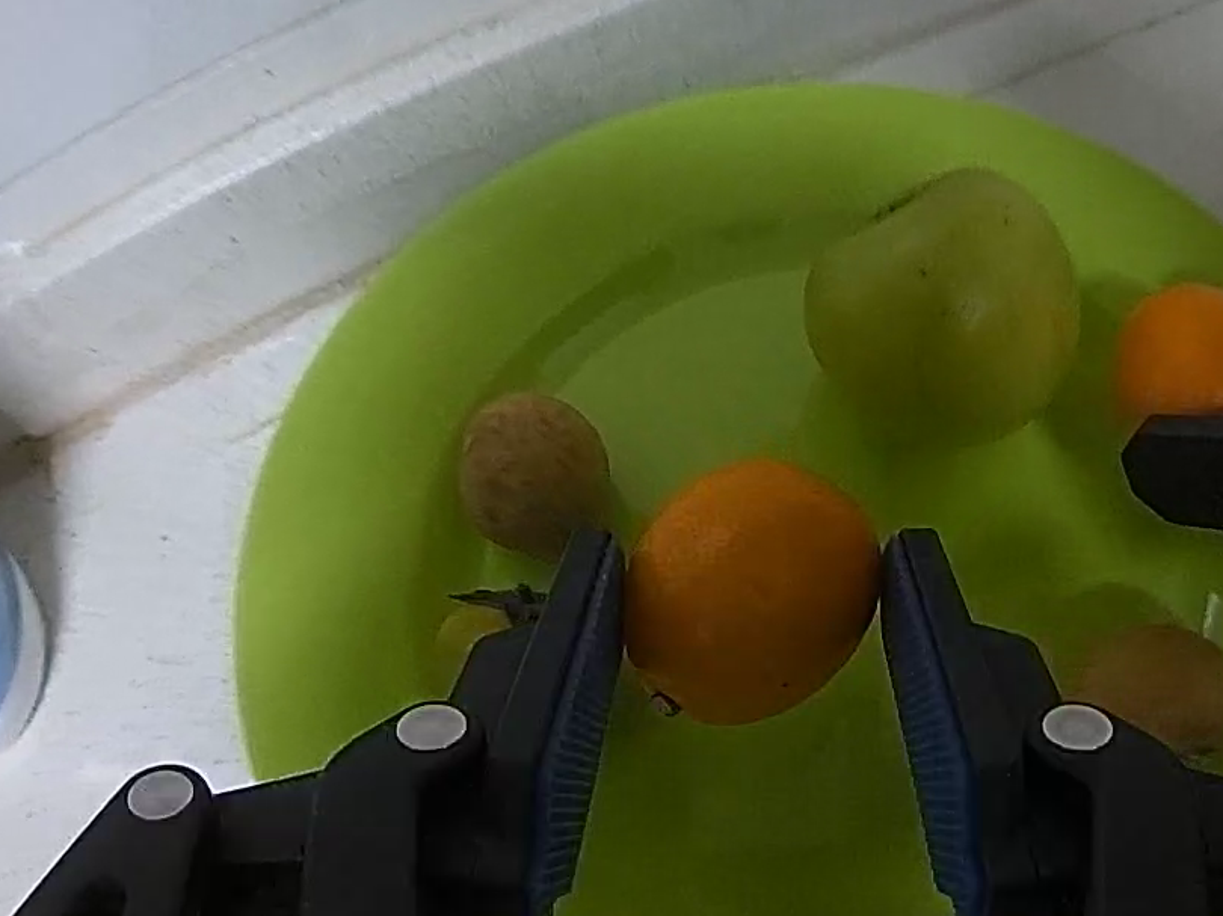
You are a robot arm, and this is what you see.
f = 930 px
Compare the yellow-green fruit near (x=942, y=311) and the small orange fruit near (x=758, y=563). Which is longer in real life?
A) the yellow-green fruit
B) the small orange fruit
A
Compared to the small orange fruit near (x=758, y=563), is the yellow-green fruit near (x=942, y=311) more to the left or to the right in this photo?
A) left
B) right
B
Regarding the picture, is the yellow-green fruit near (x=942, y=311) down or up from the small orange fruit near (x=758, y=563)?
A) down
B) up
B
